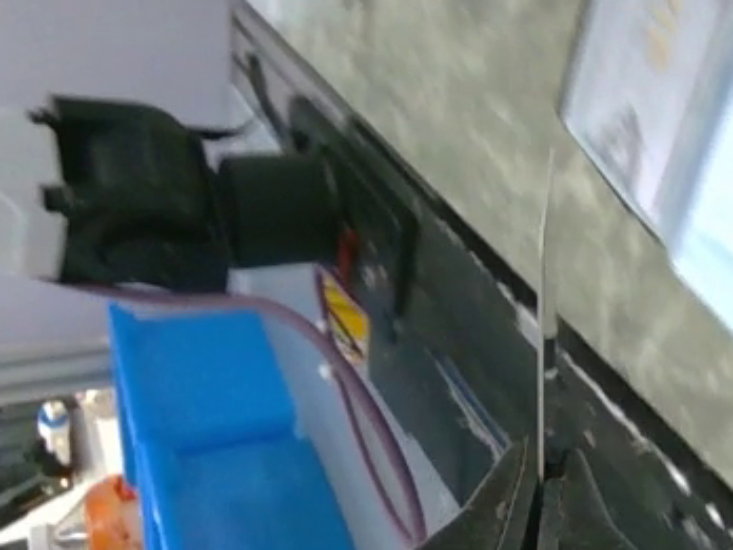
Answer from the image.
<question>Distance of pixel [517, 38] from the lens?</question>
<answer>About 333 mm</answer>
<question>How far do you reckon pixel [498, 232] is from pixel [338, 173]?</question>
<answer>About 167 mm</answer>
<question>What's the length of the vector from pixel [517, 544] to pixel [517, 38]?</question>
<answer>About 267 mm</answer>
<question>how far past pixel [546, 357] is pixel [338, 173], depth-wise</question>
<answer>About 185 mm</answer>
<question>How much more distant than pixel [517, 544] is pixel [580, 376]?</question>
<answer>About 216 mm</answer>
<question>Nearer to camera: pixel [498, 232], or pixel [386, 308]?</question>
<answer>Pixel [498, 232]</answer>
